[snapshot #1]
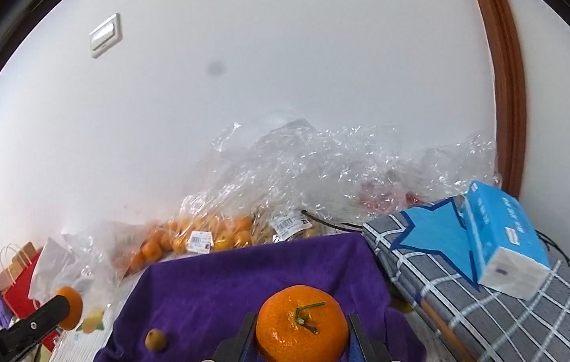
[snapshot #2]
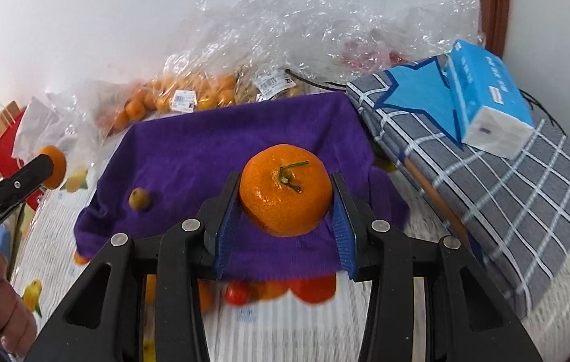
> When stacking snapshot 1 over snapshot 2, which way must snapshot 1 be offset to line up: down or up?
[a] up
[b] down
a
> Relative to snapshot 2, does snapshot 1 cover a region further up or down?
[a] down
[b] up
b
